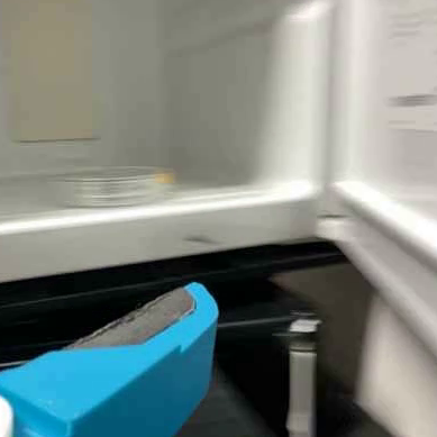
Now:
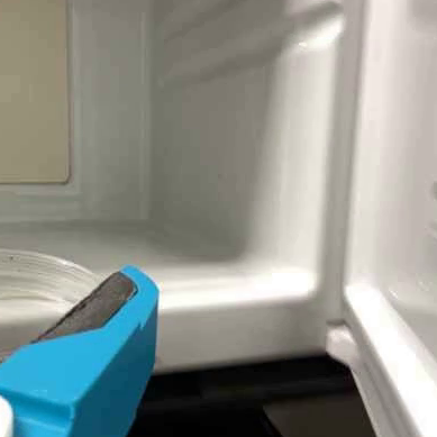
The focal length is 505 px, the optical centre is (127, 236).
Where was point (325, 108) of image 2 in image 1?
[312, 61]
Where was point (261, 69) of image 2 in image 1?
[261, 35]
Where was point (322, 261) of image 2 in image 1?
[313, 168]
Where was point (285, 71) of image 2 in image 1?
[281, 36]
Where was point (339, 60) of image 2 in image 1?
[322, 26]
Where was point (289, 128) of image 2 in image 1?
[285, 78]
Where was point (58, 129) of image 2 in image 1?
[85, 92]
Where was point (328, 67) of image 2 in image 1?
[314, 32]
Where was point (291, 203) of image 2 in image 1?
[288, 132]
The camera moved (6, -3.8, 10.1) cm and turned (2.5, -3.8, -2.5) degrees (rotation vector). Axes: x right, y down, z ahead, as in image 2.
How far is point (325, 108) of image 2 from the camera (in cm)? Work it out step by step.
Same point in image 1: (312, 61)
Lens distortion: small
Without the rotation = (312, 61) rotated by (-2.5, 3.8, 2.5) degrees = (355, 90)
Shift in x = 355 − 325 = 30 px
Pixels from centre = 355 − 127 = 228 px
Depth = (focal length × move right − pixels from centre × move ahead) / shift = (505 × 6 − 228 × 10.1) / 30 = (3030 − 2302.8) / 30 = 727.2 / 30 = 24.2 cm
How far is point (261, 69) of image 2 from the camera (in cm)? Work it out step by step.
Same point in image 1: (261, 35)
Lens distortion: small
Without the rotation = (261, 35) rotated by (-2.5, 3.8, 2.5) degrees = (303, 63)
Shift in x = 303 − 261 = 42 px
Pixels from centre = 303 − 127 = 176 px
Depth = (focal length × move right − pixels from centre × move ahead) / shift = (505 × 6 − 176 × 10.1) / 42 = (3030 − 1777.6) / 42 = 1252.4 / 42 = 29.8 cm
